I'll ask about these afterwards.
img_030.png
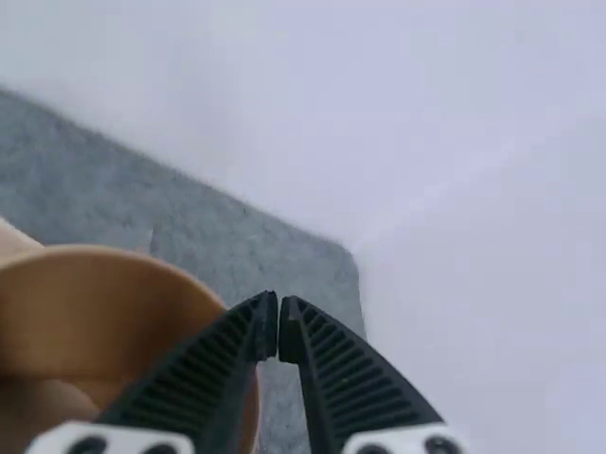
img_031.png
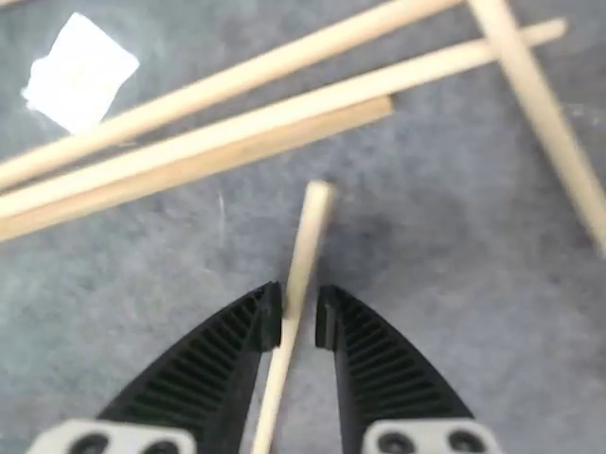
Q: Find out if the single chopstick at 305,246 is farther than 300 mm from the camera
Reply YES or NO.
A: NO
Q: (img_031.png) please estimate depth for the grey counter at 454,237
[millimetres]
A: 122 mm
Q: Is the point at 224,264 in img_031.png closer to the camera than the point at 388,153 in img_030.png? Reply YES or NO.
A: YES
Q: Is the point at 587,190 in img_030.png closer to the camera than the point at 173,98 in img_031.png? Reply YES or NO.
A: NO
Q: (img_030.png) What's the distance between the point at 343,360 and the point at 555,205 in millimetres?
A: 391 mm
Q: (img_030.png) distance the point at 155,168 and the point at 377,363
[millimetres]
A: 357 mm
